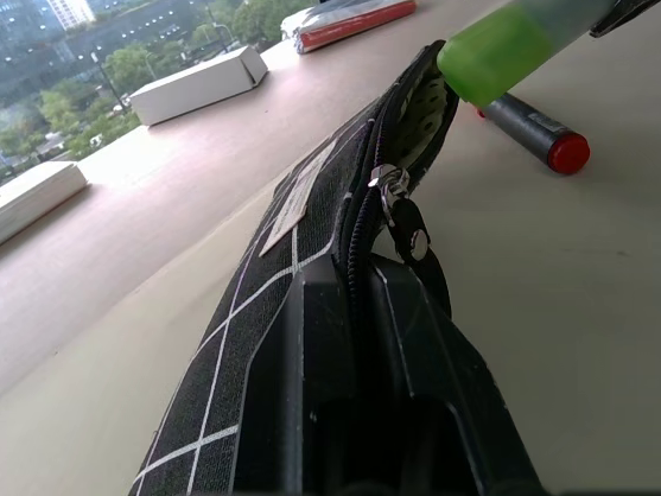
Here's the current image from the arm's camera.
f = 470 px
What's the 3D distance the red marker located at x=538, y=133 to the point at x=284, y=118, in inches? roughly 9.0 in
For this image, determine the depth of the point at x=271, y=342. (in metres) roughly 0.071 m
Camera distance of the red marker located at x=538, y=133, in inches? roughly 7.6 in
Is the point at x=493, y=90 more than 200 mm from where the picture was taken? no
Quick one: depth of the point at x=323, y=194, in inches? roughly 4.7 in
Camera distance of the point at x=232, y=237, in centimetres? roughly 24.2 cm
